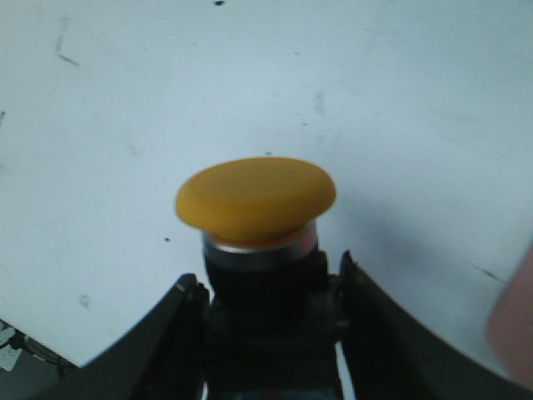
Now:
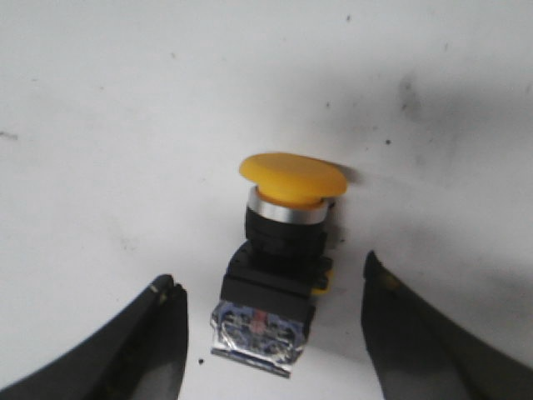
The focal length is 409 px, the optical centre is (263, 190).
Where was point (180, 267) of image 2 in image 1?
[164, 173]
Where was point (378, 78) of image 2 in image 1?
[307, 87]
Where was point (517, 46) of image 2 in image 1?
[379, 89]
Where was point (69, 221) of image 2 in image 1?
[98, 128]
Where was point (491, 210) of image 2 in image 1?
[350, 174]
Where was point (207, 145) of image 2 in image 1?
[202, 101]
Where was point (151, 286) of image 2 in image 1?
on the gripper
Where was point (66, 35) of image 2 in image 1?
[132, 12]
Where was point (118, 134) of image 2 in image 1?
[147, 80]
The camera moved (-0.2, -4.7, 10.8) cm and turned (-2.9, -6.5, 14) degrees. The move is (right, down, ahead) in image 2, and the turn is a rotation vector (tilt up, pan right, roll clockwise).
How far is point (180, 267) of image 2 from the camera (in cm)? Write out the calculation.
Match in image 1: (164, 173)
Lens distortion: small
Without the rotation = (164, 173) rotated by (2.9, 6.5, -14) degrees = (208, 171)
Parallax in y = 171 - 267 = -96 px
Pixels from centre = 171 - 190 = -19 px
Depth = (focal length * move down - pixels from centre * move ahead) / parallax = (409 * (-4.7) - (-19) * 10.8) / (-96) = (-1922.3 - (-205.2)) / (-96) = -1717.1 / (-96) = 17.9 cm
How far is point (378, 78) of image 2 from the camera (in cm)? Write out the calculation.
Match in image 1: (307, 87)
Lens distortion: small
Without the rotation = (307, 87) rotated by (2.9, 6.5, -14) degrees = (325, 49)
Parallax in x = 325 - 378 = -53 px
Pixels from centre = 325 - 263 = 62 px
Depth = (focal length * move right - pixels from centre * move ahead) / parallax = (409 * (-0.2) - 62 * 10.8) / (-53) = (-81.8 - 669.6) / (-53) = -751.4 / (-53) = 14.2 cm
